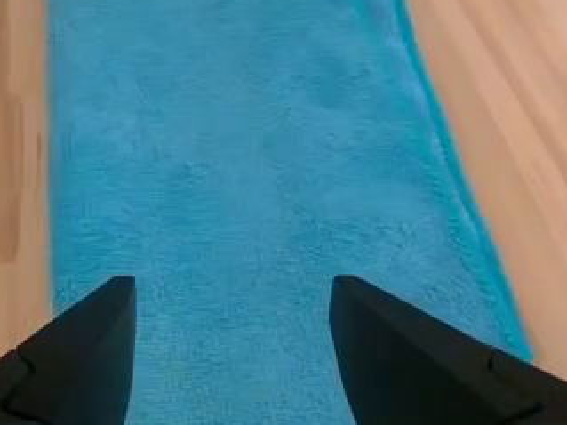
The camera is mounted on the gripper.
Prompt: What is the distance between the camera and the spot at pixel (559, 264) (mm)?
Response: 210

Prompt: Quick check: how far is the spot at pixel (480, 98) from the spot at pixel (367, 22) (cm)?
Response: 5.5

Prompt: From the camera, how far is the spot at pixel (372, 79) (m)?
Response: 0.234

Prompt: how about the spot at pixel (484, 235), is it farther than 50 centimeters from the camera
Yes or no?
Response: no

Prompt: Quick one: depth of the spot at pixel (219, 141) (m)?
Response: 0.213

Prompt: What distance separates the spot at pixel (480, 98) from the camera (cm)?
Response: 23.9

